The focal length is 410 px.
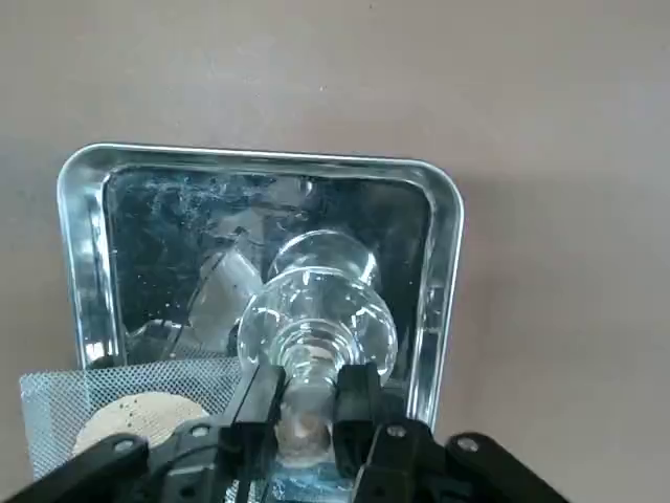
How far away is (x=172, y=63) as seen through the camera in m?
0.203

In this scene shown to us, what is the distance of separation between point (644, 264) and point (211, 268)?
0.803 feet

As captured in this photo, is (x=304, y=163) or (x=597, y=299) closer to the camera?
(x=304, y=163)

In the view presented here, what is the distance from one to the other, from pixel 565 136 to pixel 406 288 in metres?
0.115

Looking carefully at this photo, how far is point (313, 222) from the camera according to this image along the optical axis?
223 millimetres

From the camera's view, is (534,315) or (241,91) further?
(534,315)

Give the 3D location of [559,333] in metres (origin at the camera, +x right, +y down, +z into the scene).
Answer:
(0.131, 0.046, 0.238)

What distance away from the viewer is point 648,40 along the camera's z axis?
0.648 ft

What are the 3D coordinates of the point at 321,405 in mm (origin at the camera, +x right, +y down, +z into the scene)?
(-5, 46, 124)

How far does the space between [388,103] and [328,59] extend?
0.037 metres

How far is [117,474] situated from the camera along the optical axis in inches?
3.42

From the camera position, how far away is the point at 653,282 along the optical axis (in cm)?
22.9

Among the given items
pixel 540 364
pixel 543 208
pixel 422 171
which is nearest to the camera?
pixel 422 171

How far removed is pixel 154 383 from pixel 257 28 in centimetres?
20.3

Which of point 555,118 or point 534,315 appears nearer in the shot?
point 555,118

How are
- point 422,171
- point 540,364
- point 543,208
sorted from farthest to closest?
point 540,364, point 543,208, point 422,171

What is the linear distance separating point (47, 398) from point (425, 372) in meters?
0.214

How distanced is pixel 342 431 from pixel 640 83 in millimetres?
223

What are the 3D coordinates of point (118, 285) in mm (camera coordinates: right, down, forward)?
(-128, 17, 234)

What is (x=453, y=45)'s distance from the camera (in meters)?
0.199

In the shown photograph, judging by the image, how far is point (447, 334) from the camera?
21.8cm

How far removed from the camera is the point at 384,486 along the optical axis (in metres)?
0.080

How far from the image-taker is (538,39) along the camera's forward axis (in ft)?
0.650
